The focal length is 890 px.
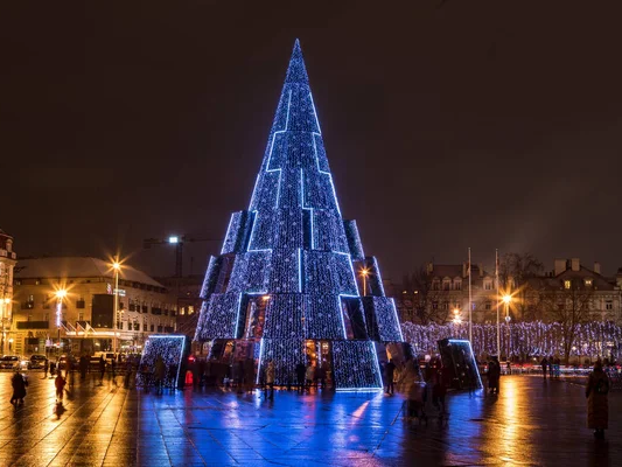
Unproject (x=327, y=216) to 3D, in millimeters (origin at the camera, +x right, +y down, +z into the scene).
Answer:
(787, -816, 42819)

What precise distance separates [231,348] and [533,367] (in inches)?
1456

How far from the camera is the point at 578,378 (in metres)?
61.2

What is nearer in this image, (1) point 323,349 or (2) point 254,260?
(2) point 254,260

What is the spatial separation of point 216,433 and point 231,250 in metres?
23.6

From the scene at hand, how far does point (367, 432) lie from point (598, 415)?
17.9ft

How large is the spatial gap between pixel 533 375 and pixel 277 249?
3611cm

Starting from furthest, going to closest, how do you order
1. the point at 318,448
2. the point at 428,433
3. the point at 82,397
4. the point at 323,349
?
the point at 323,349
the point at 82,397
the point at 428,433
the point at 318,448

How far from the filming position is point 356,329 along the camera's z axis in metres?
41.8

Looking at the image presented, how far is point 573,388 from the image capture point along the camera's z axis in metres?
47.6

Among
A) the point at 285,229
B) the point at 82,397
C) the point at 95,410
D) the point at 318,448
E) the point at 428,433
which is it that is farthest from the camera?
the point at 285,229

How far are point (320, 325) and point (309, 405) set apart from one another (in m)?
9.33

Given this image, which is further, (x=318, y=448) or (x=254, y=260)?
(x=254, y=260)

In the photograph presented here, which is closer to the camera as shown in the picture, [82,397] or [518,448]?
[518,448]

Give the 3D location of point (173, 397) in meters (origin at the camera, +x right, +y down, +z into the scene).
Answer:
(-5.35, 6.37, 34.43)

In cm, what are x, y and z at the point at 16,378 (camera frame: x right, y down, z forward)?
(-983, 486, 2960)

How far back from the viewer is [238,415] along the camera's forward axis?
85.6 ft

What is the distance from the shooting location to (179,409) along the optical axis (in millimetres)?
28267

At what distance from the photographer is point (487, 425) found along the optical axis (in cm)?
2405

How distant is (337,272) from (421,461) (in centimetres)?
2568

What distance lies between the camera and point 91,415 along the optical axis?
84.9ft

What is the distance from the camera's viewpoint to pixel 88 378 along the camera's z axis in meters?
53.5

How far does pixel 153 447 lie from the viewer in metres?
17.8
